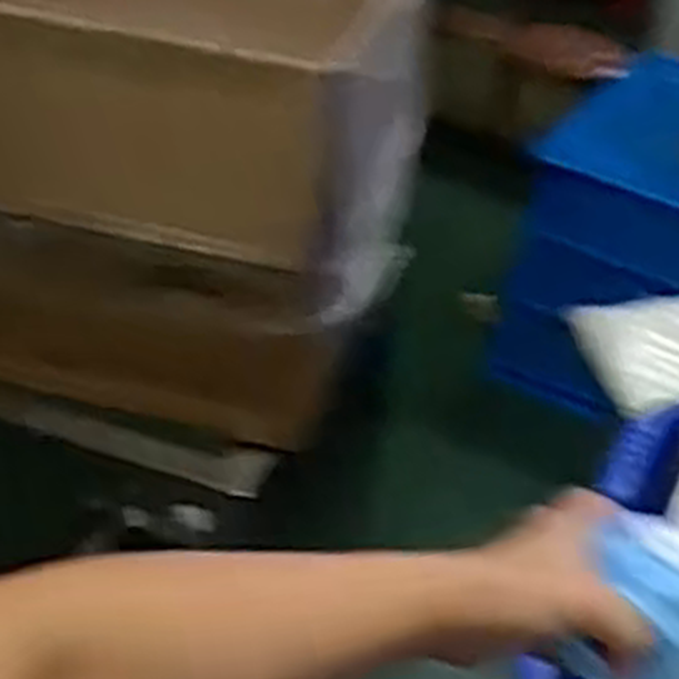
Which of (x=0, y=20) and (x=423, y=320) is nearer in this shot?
(x=0, y=20)

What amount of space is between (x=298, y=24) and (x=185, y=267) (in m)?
0.342

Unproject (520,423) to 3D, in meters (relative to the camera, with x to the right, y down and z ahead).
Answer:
(0.327, 0.152, 2.194)

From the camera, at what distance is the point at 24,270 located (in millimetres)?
1090

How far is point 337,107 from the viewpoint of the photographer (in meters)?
0.975

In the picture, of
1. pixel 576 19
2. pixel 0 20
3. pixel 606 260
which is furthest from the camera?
pixel 576 19

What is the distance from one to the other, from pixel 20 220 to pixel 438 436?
3.565 ft

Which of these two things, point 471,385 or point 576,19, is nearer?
point 471,385

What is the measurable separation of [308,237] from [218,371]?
0.172 meters

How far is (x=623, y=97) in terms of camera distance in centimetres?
234.9

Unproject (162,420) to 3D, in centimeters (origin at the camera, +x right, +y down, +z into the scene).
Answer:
(-17.2, 7.9, 118.0)

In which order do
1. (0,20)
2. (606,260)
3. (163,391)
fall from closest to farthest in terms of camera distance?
1. (0,20)
2. (163,391)
3. (606,260)

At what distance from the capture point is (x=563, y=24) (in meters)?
2.788

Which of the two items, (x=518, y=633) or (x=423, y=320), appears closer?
(x=518, y=633)

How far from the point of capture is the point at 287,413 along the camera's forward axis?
114.2 cm

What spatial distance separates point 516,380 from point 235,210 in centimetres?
130.2

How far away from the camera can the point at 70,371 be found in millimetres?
1165

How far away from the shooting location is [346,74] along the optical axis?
96.9cm

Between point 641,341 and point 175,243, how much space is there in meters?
0.709

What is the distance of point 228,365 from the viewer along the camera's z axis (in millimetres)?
1114

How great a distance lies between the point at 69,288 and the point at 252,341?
0.554 feet

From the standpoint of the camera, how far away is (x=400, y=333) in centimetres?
203.8

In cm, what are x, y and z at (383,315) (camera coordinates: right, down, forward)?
(7.2, -3.8, 199.4)
